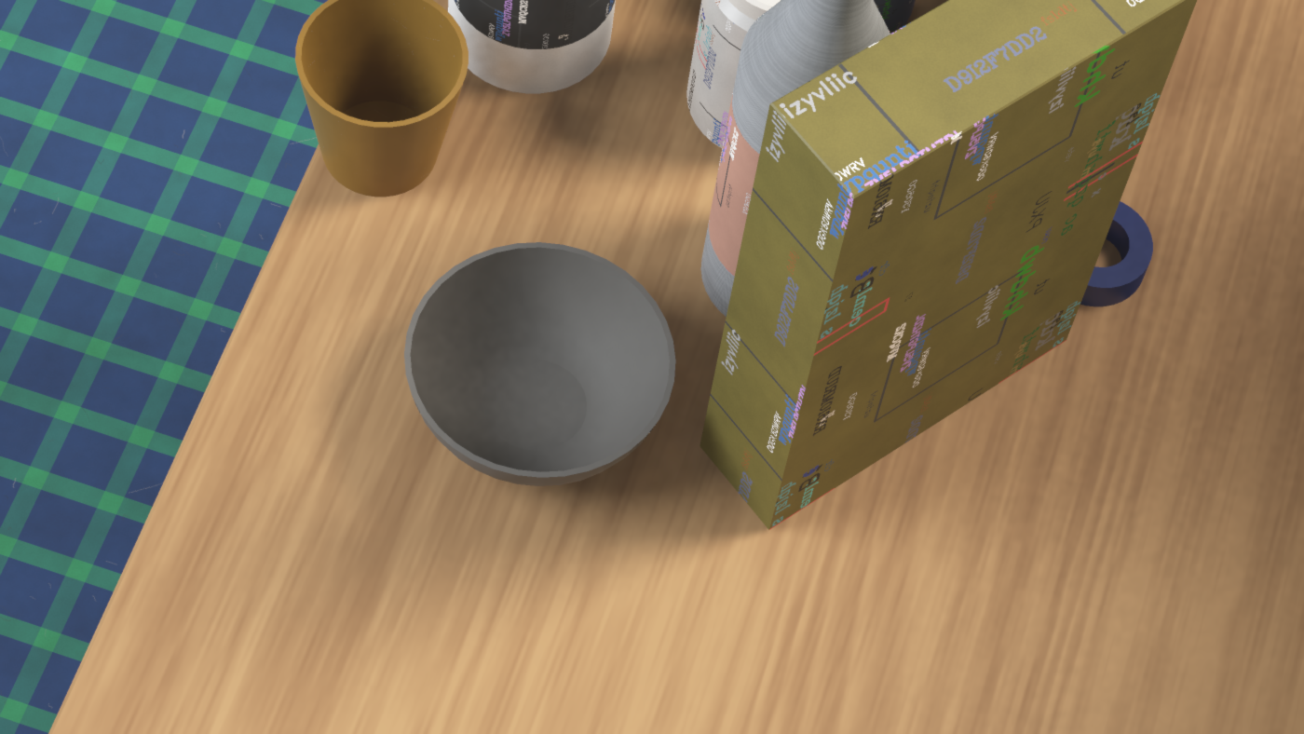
- estimated width of the bowl at (x=539, y=362): 0.13 m
- camera range to the bowl at (x=539, y=362): 1.65 m
- depth order the cup at (x=381, y=84) vs the box at (x=925, y=230) - farther: the cup
